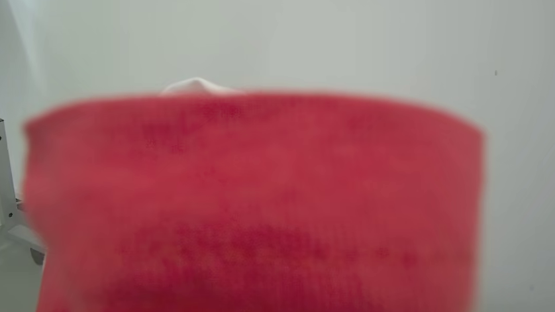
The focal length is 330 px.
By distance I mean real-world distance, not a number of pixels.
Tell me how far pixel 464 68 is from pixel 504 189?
0.204 meters

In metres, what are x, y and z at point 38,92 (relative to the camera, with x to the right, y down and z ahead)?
(-0.656, -0.176, 0.795)

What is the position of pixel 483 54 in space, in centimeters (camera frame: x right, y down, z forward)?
(30.0, -15.0, 52.8)

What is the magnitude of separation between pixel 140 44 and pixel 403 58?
51.8cm

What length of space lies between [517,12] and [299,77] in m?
0.319

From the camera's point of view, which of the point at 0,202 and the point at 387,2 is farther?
the point at 0,202

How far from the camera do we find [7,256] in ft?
2.527

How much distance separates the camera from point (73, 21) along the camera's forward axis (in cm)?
69.7

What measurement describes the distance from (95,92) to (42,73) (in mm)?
192

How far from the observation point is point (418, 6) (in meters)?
0.529

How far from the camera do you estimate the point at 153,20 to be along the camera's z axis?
2.123 ft

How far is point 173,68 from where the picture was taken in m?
0.667

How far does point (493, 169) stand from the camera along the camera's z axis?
57.2 centimetres

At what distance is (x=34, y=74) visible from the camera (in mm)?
780

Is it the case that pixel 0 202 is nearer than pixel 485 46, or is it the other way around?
pixel 485 46

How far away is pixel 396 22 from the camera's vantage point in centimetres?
54.3

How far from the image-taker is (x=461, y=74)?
1.782ft

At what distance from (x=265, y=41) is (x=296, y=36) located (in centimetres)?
5.8

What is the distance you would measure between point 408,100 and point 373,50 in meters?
0.100

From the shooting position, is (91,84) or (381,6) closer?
(381,6)

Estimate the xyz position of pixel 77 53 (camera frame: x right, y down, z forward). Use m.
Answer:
(-0.490, -0.254, 0.723)

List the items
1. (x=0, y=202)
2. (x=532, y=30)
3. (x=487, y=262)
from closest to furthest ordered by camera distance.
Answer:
(x=532, y=30) < (x=487, y=262) < (x=0, y=202)

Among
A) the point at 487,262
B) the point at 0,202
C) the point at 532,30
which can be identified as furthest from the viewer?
the point at 0,202
